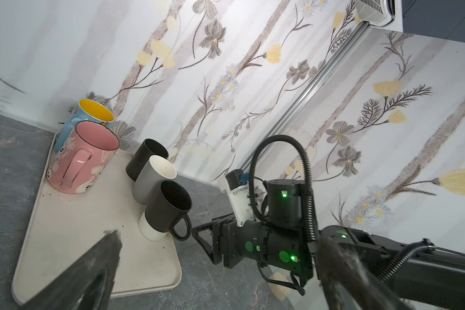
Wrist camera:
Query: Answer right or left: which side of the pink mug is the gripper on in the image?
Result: right
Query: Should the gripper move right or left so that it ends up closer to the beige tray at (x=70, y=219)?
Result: left
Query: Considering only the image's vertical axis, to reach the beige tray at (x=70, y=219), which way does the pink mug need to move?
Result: down
